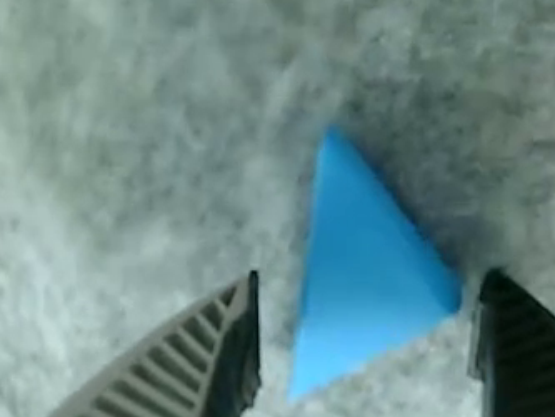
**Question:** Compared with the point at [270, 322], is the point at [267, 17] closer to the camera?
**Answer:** Yes.

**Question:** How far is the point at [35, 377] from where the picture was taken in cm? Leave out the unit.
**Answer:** 13.9

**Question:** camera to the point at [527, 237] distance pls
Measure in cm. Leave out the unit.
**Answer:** 11.3

